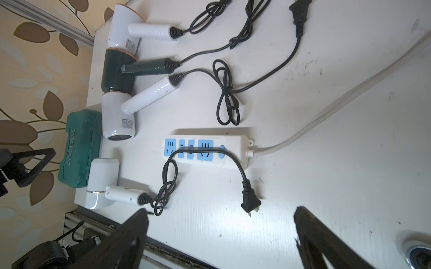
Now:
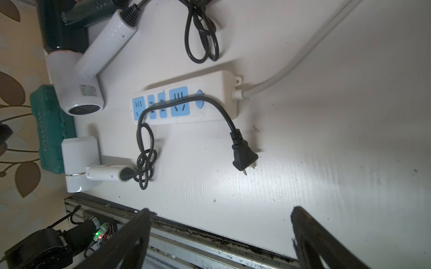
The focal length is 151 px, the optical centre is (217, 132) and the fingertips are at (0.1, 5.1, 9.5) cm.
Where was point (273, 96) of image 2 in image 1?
[276, 158]
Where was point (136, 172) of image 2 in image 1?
[153, 199]
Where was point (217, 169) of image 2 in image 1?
[226, 208]
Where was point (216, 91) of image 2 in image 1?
[235, 149]
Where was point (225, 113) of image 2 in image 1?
[240, 167]
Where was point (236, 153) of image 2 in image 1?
[245, 197]
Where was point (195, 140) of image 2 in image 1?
[211, 180]
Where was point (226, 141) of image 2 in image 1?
[236, 185]
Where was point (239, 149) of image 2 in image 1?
[248, 195]
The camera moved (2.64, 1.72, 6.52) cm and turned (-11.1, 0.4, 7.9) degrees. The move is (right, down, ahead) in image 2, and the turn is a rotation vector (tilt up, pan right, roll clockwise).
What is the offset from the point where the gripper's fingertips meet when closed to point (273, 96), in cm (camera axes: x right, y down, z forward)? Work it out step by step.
Match in image 1: (276, 158)
Lens distortion: small, but non-square pixels can throw off triangulation
Depth ≈ 16.3 cm
Right of the camera ≈ 6.1 cm
Down from the camera ≈ -3.7 cm
Offset = (right, down, depth) − fingertips = (6.1, -3.7, 16.3) − (0.1, 5.1, 9.5) = (6.0, -8.8, 6.8) cm
Is that point where the fingertips would close? no
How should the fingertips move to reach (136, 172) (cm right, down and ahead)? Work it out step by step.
Match in image 1: (153, 199)
Lens distortion: small
Corrected for the turn = (153, 199) rotated by (11.1, -0.4, -7.9) degrees = (163, 174)
Parallax in x = 163 − 136 = 27 px
Pixels from centre = 163 − 217 = -54 px
Depth = (focal length × move right − pixels from centre × move ahead) ÷ parallax = (151 × 2.64 − (-54) × 6.52) ÷ 27 = (398.64 − (-352.08)) ÷ 27 = 750.72 ÷ 27 = 27.8 cm
Right of the camera ≈ -15.0 cm
Down from the camera ≈ 6.9 cm
Offset = (right, down, depth) − fingertips = (-15.0, 6.9, 27.8) − (0.1, 5.1, 9.5) = (-15.1, 1.8, 18.3) cm
Is that point where the fingertips would close? no
